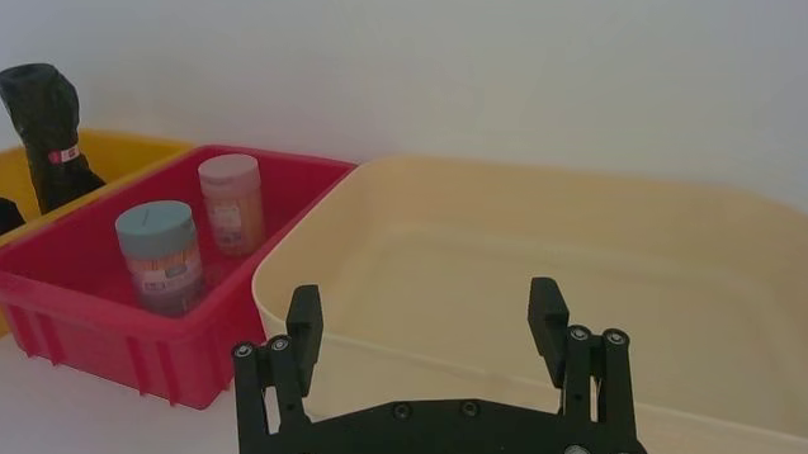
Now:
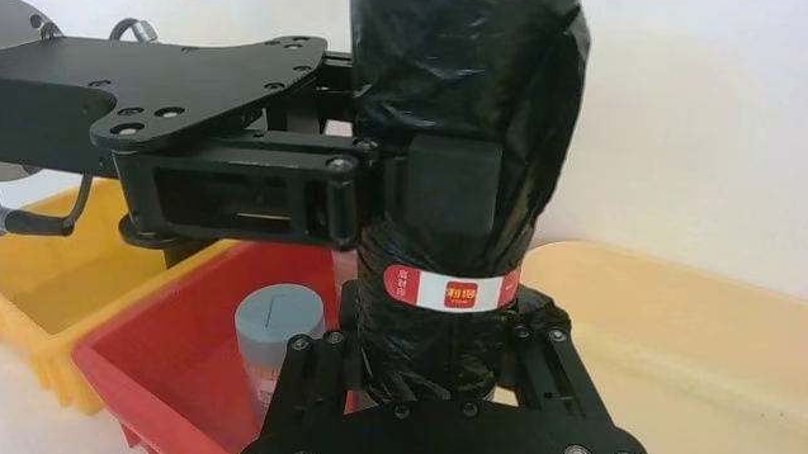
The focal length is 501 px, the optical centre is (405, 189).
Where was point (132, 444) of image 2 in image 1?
[31, 354]
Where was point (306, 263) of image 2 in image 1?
hidden
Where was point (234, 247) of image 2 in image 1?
[111, 192]
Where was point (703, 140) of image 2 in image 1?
[471, 56]
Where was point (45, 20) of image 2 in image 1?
out of view
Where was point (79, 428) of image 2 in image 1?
out of view
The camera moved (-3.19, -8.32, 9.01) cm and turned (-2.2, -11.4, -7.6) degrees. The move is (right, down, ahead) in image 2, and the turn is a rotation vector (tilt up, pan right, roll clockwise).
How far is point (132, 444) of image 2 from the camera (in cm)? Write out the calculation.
Match in image 1: (31, 354)
Lens distortion: small
With the camera's turn undone = (31, 354) rotated by (2.2, 11.4, 7.6) degrees = (156, 277)
Shift in y = 277 - 444 = -167 px
Pixels from centre = 277 - 189 = 88 px
Depth = (focal length * move down - pixels from centre * move ahead) / shift = (501 * (-8.32) - 88 * 9.01) / (-167) = (-4168.32 - 792.88) / (-167) = -4961.2 / (-167) = 29.7 cm
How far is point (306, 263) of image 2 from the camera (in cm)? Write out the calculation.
Match in image 1: hidden, so can't triangulate
Depth ≈ 42.5 cm
